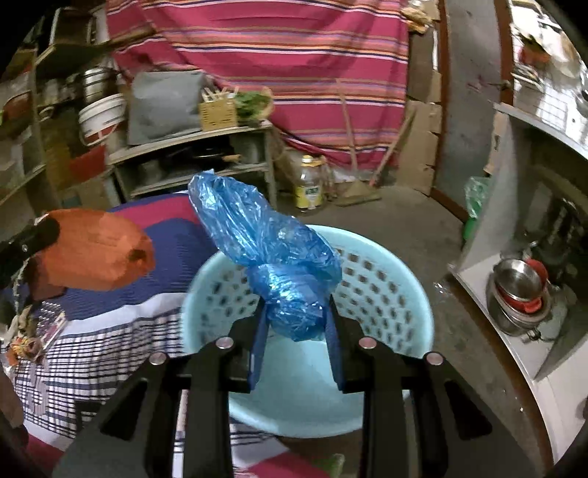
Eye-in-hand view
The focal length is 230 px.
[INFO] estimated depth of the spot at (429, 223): 1.21m
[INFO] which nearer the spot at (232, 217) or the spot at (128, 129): the spot at (232, 217)
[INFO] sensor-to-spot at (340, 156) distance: 1.37m
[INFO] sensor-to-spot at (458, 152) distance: 1.10m
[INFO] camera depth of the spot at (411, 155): 1.44m
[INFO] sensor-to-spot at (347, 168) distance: 1.41m
